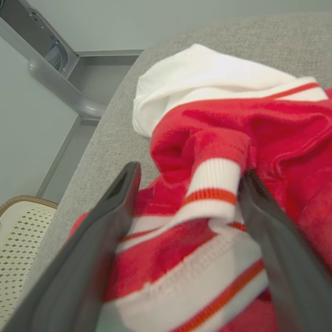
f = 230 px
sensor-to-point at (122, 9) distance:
54.2cm.
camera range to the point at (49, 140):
58.7cm.
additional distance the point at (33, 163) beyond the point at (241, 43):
39.2cm.
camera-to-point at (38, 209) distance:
56.1cm.
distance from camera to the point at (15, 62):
46.4cm.
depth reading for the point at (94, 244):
6.9cm.
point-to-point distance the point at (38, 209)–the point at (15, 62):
32.3cm.
